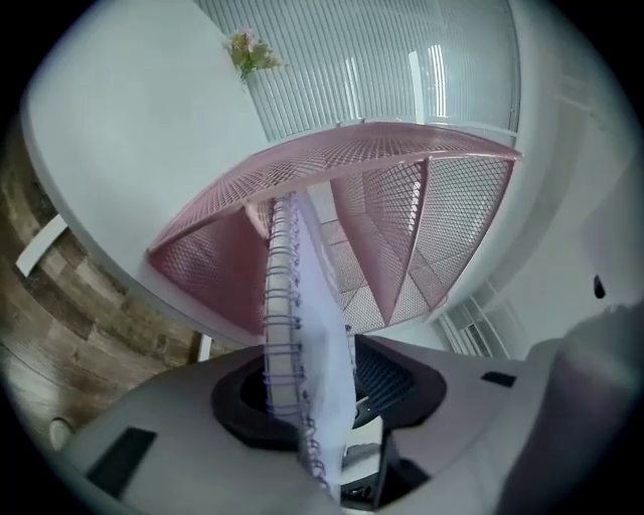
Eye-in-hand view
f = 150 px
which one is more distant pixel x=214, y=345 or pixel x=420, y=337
Pixel x=420, y=337
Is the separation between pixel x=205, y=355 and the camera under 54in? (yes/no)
Yes
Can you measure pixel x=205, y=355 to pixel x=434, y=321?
Roughly 135.4in
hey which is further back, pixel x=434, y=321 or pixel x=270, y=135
Pixel x=434, y=321
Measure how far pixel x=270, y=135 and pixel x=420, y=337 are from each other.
Roughly 131.2in
